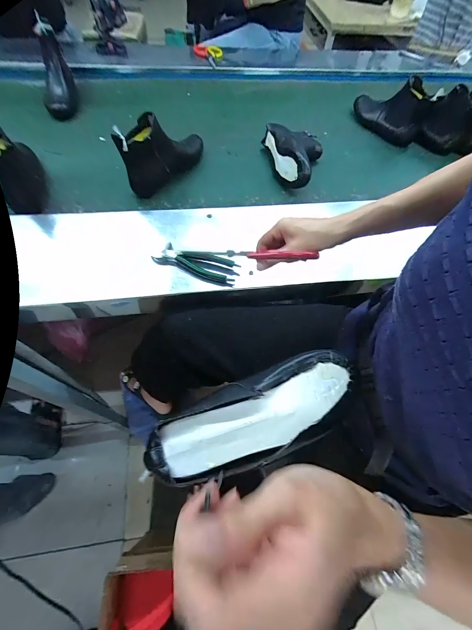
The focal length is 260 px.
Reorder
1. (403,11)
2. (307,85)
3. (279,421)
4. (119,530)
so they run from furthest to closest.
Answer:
(403,11), (307,85), (119,530), (279,421)

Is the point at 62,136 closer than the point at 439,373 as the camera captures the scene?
No

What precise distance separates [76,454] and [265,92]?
1589 mm

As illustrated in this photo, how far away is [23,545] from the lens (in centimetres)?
85.3

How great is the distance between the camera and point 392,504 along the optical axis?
0.585 feet

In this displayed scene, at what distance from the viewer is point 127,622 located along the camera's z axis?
61.2 centimetres

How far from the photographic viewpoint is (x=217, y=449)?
0.261 m

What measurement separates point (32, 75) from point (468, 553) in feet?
4.811

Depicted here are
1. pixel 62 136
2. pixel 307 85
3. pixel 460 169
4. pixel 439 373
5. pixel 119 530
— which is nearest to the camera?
pixel 439 373

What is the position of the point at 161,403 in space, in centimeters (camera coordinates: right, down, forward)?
(-22.3, 26.6, 78.7)

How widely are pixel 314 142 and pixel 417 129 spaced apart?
1.064 feet

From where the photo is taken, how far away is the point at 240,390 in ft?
0.919

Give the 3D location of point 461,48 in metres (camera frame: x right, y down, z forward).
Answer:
(0.983, -1.159, 1.143)

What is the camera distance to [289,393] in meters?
0.288

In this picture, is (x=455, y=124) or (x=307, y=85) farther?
(x=307, y=85)

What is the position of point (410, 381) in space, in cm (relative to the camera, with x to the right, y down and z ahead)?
(14.8, 5.7, 22.3)

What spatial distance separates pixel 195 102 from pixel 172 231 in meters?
0.697

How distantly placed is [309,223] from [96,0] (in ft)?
4.098

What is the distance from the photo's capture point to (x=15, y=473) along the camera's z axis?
0.924 m

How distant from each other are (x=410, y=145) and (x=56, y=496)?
1688 mm

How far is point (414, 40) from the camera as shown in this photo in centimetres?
116.1

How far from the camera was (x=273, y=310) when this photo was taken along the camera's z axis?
0.520 m

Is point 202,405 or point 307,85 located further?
point 307,85
